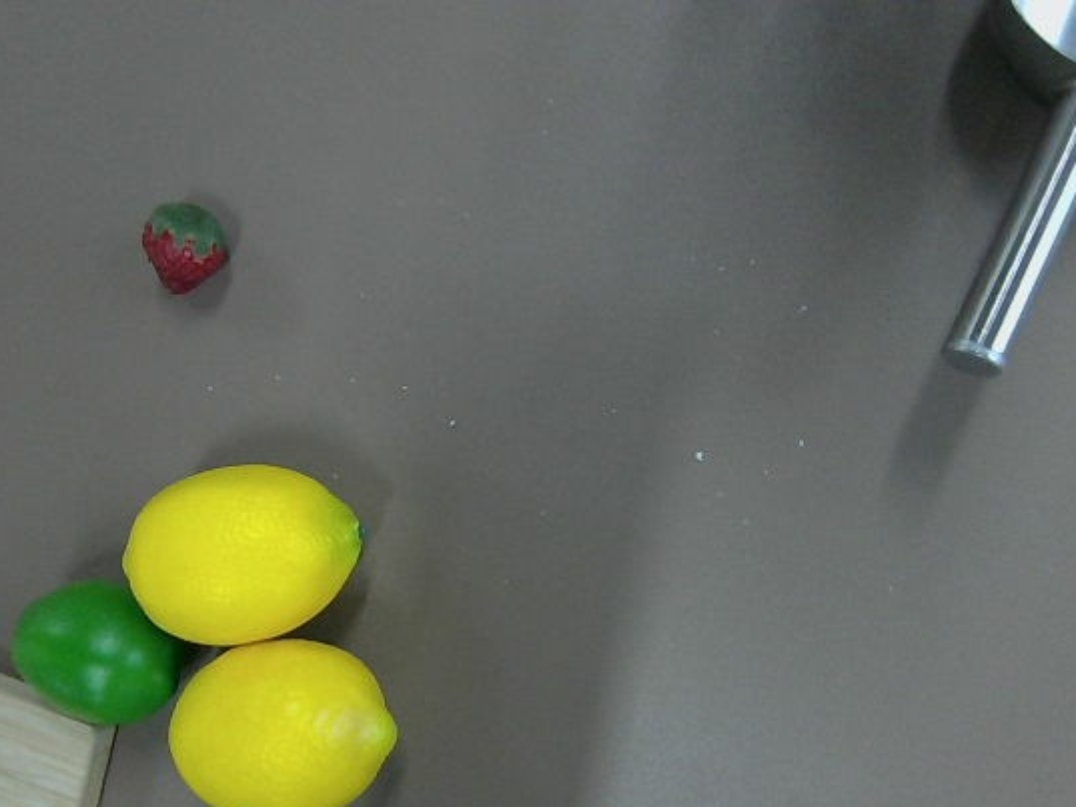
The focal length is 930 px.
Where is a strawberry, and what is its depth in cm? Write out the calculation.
Position in the image: (181, 239)
Edges: (151, 259), (219, 225)
Apparent size = sqrt((219 - 151)^2 + (259 - 225)^2) = 76 px
Real size ≈ 3.0 cm
Distance from the camera = focal length * real size / apparent size = 930 * 3.0 / 76 = 36.7 cm
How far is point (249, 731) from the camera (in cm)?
32.2
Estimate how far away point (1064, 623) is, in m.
0.326
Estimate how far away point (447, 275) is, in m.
0.371
